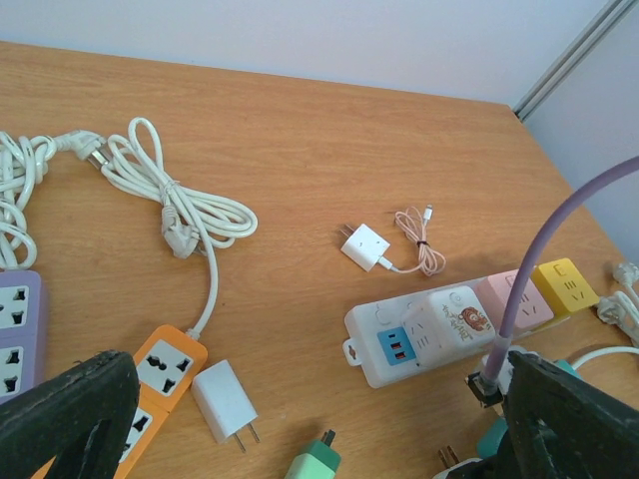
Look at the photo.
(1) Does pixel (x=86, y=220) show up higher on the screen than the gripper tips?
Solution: Yes.
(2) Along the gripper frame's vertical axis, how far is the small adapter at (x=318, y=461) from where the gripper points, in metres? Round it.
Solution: Move the gripper 0.21 m down.
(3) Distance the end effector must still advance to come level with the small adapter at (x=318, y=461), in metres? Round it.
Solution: Still 0.12 m.
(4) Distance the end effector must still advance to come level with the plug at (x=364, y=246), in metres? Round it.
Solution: Still 0.33 m.
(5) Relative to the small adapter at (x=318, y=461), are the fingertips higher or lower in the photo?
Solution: The fingertips are higher in the photo.
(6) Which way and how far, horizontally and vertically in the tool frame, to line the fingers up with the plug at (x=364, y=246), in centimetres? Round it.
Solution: You'd move 5 cm right and 13 cm down.
